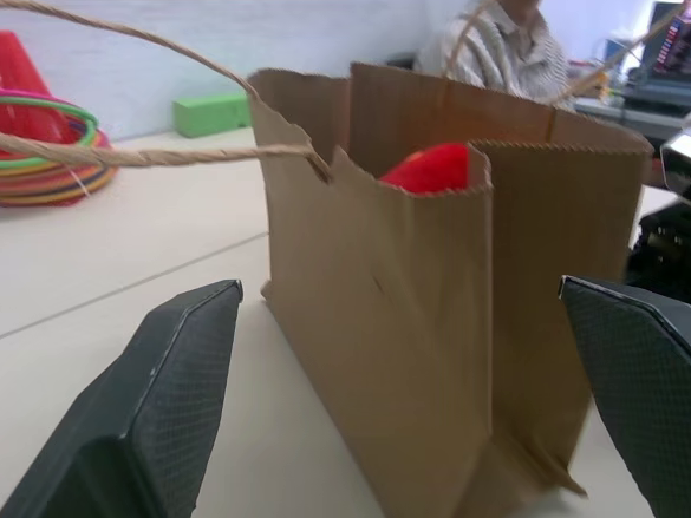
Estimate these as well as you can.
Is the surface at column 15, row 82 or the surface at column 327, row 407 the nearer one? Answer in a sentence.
In the comparison between the surface at column 15, row 82 and the surface at column 327, row 407, the closer to the camera is the surface at column 327, row 407.

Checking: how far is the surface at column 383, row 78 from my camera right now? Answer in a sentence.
The estimated depth of the surface at column 383, row 78 from the camera is 27.8 cm.

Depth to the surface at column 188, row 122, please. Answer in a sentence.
As far as I can tell, the surface at column 188, row 122 is 71.6 cm from the camera.

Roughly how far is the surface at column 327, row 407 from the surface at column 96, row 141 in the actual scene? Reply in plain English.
Straight-line distance, the surface at column 327, row 407 to the surface at column 96, row 141: 43.2 cm.

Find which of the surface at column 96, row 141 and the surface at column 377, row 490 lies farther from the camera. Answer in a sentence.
Comparing the surface at column 96, row 141 with the surface at column 377, row 490, the object at greater depth is the surface at column 96, row 141.

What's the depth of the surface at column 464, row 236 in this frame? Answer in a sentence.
The distance from the camera to the surface at column 464, row 236 is 11.5 cm.

